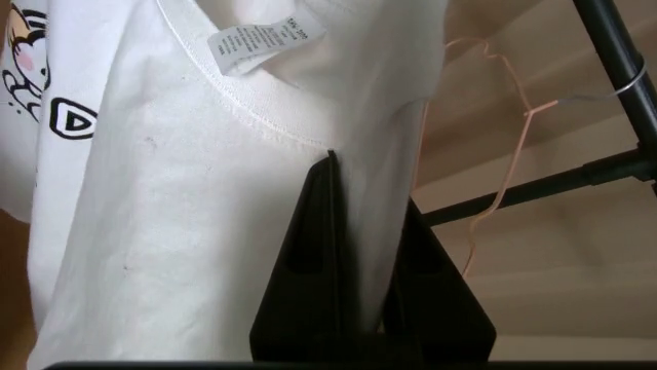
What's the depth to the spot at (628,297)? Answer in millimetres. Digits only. 544
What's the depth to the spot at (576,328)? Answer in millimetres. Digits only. 619
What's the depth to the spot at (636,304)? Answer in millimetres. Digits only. 540
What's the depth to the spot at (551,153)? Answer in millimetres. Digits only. 539
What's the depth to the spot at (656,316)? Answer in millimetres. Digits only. 525
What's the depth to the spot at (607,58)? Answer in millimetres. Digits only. 282
